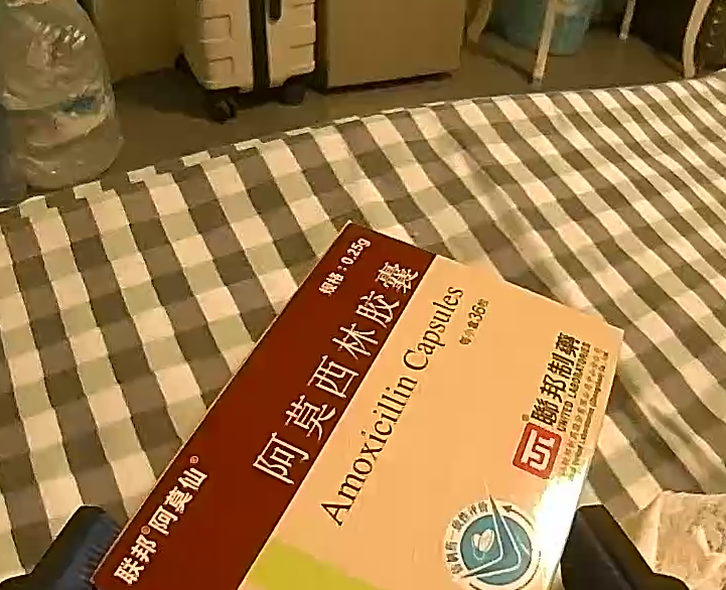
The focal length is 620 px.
Which sits in front relative to the camera, the spot at pixel (253, 489) or the checked bed cover at pixel (717, 223)? Answer in a sentence.
Answer:
That's the spot at pixel (253, 489).
Please report the distance between the lens and the spot at pixel (596, 524). A rough figure will do. Tell me briefly.
Answer:
Roughly 10 centimeters from the viewpoint.
how much deeper in the frame is the spot at pixel (469, 76) than the spot at pixel (225, 364)
A rough figure will do. Tell me briefly.
Answer:
Approximately 150 centimeters.
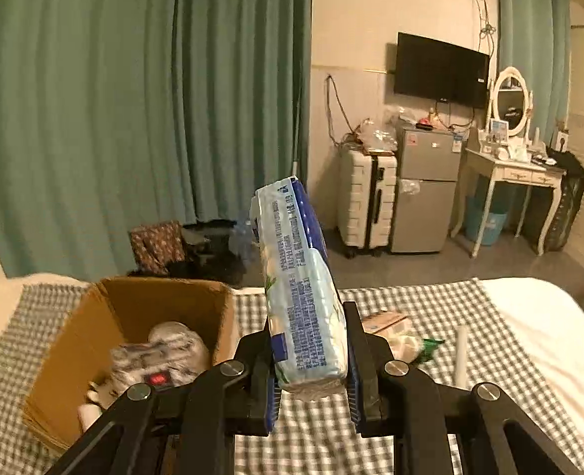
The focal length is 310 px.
Which sits in front relative to the camera, the spot at pixel (518, 116) or the white tube at pixel (462, 355)? Answer in a sentence.
Answer:
That's the white tube at pixel (462, 355).
Please report the distance between the lens and the cardboard box at pixel (72, 355). A rough figure will do. Tell me briefly.
Answer:
Roughly 31 centimeters from the viewpoint.
how much deeper in the frame is the spot at pixel (543, 241) than the small carton at pixel (385, 321)
A rough figure will do. Tell me briefly.
Answer:
Approximately 132 centimeters.
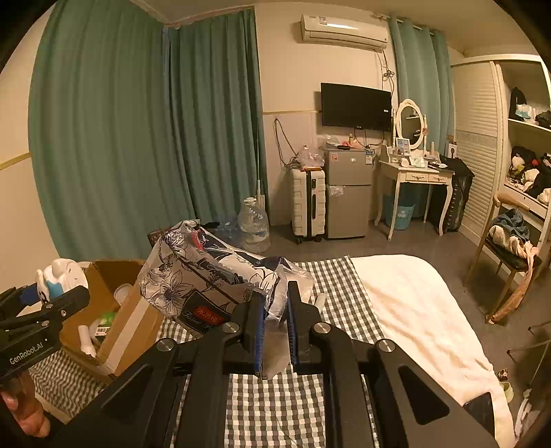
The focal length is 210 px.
Which sits in front relative to the camera, the spot at pixel (340, 284) or the floral bag at pixel (203, 279)? Answer in a sentence.
Answer:
That's the floral bag at pixel (203, 279).
Please report the distance between the lens and the spot at pixel (416, 190). A rough figure will do. Tell me briefly.
Answer:
Roughly 193 centimeters from the viewpoint.
how much deeper in the frame is the spot at pixel (132, 162) than the spot at pixel (383, 332)
A rough figure will do. Tell me briefly.
Answer:
Approximately 88 centimeters.
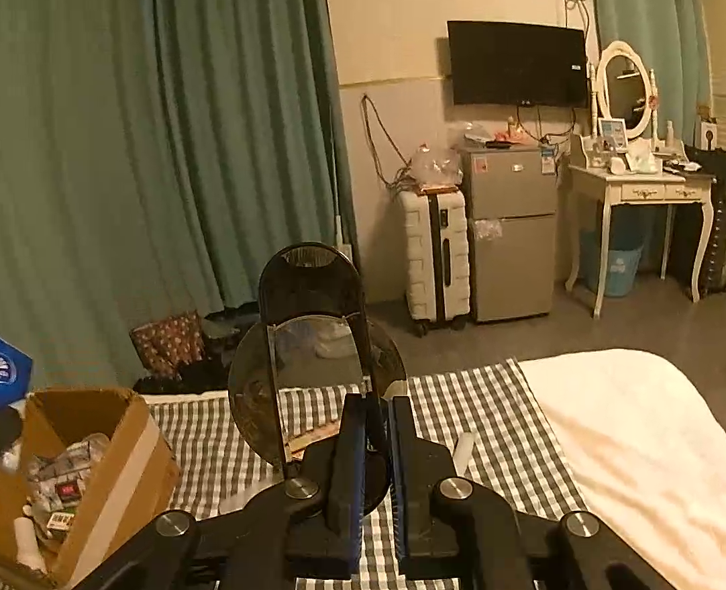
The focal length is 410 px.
Which sits in front relative to the camera, the spot at pixel (309, 236) or the spot at pixel (681, 341)? Answer in a sentence.
Answer:
That's the spot at pixel (681, 341).
Please report the distance between the lens and the spot at pixel (457, 155). A rough figure will do. Tell me briefly.
Answer:
Roughly 172 centimeters from the viewpoint.
how much deeper in the frame is the spot at pixel (643, 179) than the spot at pixel (127, 527)
A rough figure will do. Tell me briefly.
Answer:
Approximately 114 centimeters.
